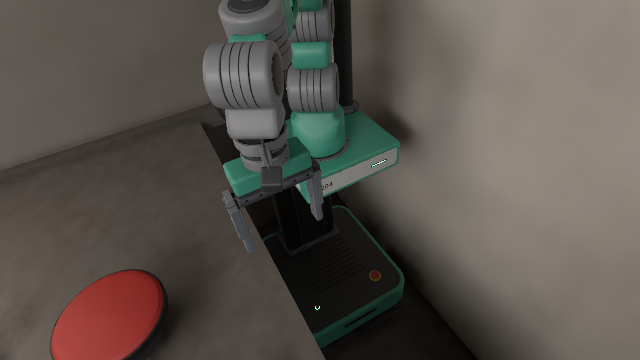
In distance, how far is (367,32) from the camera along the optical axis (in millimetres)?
1177

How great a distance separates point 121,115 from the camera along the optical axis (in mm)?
1263

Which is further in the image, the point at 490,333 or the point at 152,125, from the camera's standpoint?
the point at 152,125

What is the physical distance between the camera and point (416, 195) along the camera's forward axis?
4.256ft

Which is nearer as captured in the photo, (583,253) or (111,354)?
(111,354)

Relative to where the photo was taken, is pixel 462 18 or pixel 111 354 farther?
pixel 462 18

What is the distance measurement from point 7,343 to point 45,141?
711mm

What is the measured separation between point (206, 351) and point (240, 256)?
22.6 centimetres

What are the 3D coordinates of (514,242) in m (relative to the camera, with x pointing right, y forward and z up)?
(0.526, 0.945, -0.169)

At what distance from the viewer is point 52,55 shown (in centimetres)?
106.8

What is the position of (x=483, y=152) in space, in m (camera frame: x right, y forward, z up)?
(0.430, 0.920, 0.072)

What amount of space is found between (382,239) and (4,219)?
56.70 inches

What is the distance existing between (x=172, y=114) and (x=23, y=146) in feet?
1.577

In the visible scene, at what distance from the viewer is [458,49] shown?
863 millimetres

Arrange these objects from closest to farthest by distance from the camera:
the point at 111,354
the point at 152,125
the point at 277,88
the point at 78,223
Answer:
the point at 277,88, the point at 111,354, the point at 78,223, the point at 152,125

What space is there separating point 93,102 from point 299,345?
107.0 centimetres

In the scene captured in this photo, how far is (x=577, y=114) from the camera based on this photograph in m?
0.669

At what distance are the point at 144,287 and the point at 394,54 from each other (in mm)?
930

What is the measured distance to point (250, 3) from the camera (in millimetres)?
388

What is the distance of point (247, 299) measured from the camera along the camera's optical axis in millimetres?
772

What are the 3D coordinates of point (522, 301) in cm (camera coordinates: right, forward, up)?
(58.3, 100.7, -35.0)

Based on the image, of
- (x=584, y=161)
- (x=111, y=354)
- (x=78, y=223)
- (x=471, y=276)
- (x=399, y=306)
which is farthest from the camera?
(x=399, y=306)

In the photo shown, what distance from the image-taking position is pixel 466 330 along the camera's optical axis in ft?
4.433
